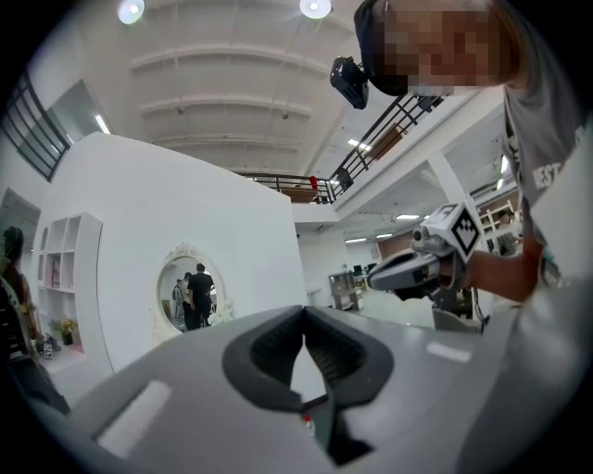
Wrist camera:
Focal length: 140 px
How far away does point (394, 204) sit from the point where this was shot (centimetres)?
354.9 centimetres
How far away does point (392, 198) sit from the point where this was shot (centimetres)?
319.2 centimetres
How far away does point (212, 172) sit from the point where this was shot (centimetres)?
115.8 centimetres
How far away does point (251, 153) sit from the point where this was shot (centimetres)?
517.6 centimetres
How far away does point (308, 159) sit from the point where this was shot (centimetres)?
513.9 centimetres
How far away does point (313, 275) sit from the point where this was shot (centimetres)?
419.2 centimetres
